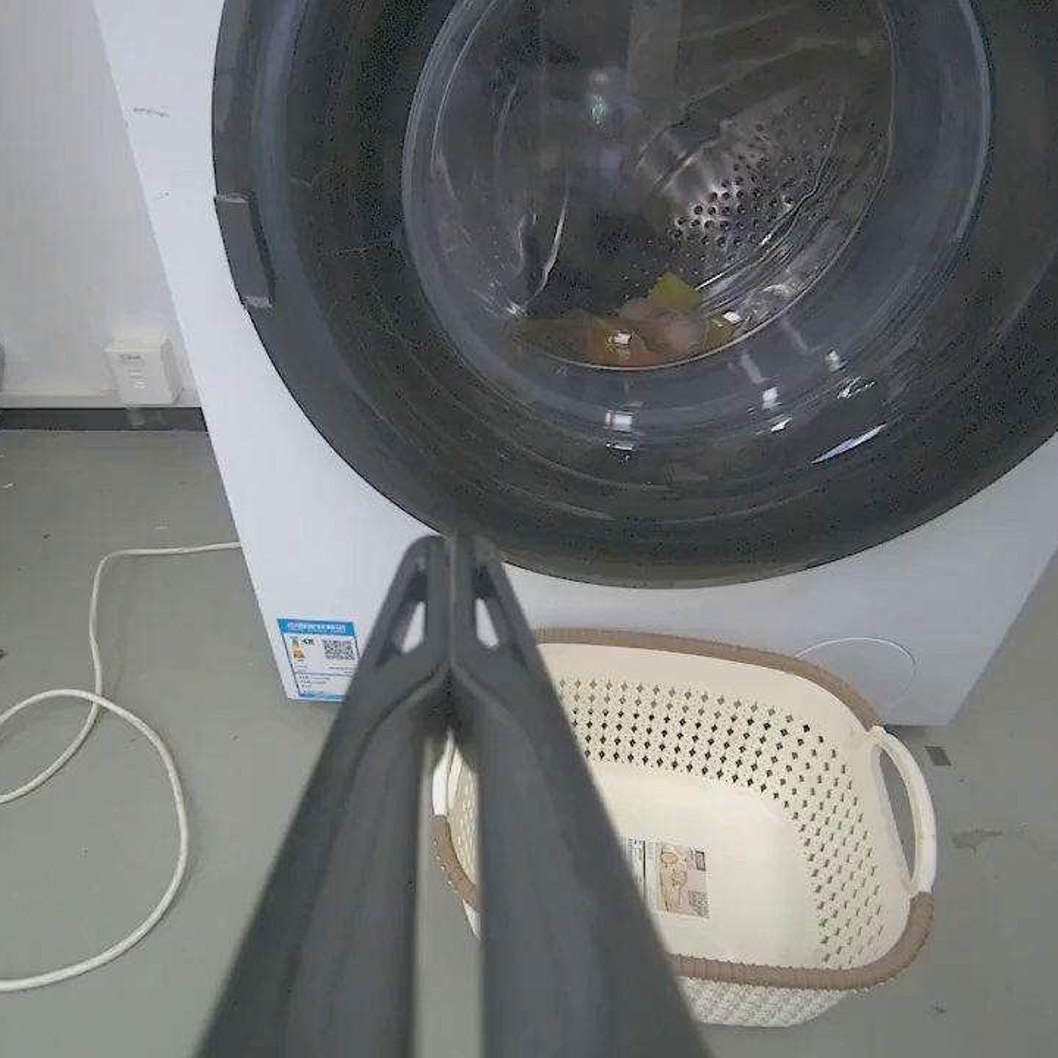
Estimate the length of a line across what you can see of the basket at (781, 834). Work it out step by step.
Actual size: about 24.8 cm
Edges: (701, 642), (847, 992)
Size in the image = sqrt((847 - 701)^2 + (992 - 642)^2) = 379 px
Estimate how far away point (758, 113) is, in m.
0.388
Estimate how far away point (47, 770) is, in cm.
69.1
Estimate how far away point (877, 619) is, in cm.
56.0
